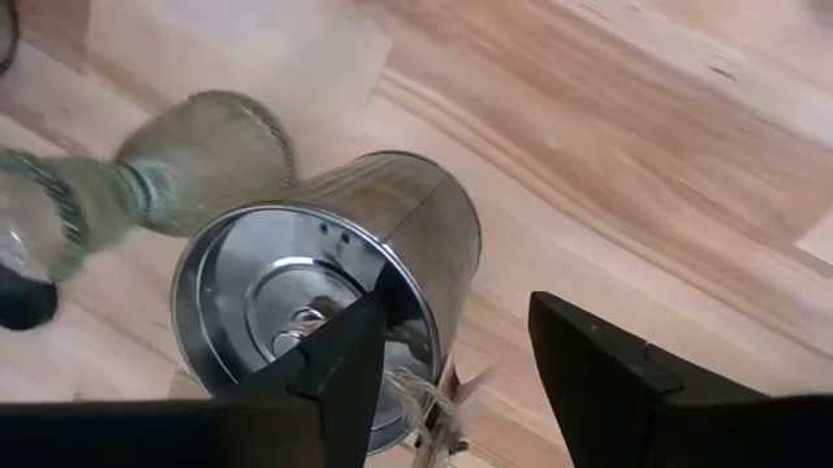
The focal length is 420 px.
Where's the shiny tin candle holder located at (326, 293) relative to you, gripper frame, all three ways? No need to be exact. Left: 37 millimetres, up: 1 millimetre, forward: 5 millimetres.
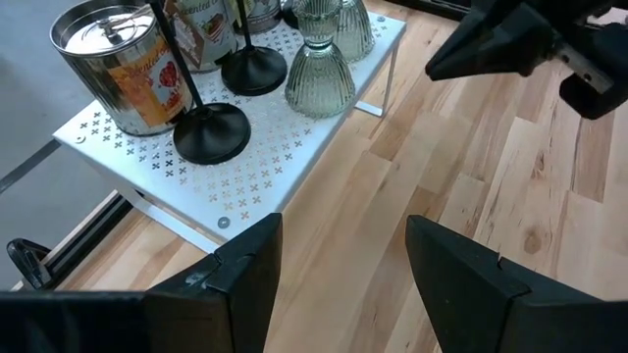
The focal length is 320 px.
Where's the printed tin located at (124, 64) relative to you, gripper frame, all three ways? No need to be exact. Left: 154 millimetres, up: 56 millimetres, forward: 153 millimetres.
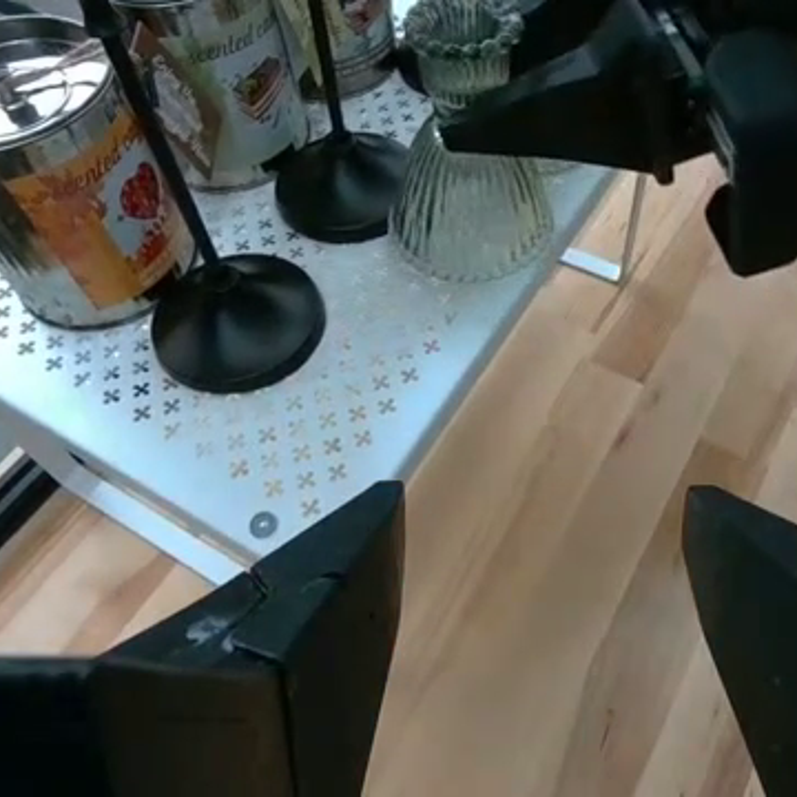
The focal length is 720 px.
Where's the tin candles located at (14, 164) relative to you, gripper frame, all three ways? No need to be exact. Left: 164 millimetres, up: 50 millimetres, forward: 149 millimetres.
